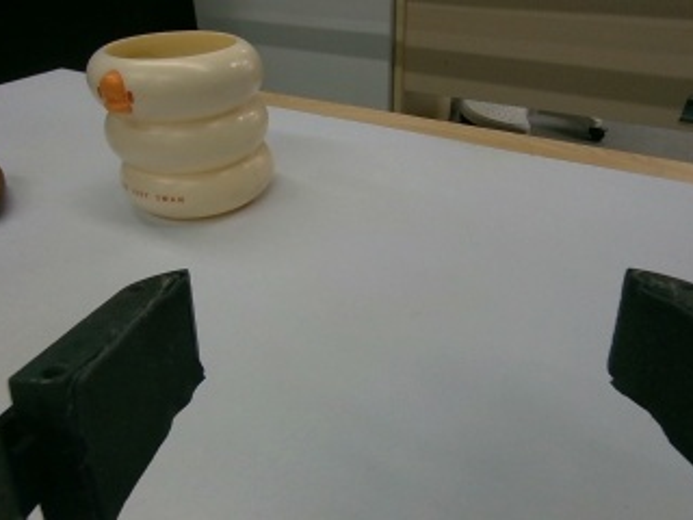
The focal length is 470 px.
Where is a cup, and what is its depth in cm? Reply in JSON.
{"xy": [185, 122], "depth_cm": 27.0}
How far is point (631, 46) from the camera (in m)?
1.17
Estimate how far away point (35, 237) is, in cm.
29.2
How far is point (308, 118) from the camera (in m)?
0.46
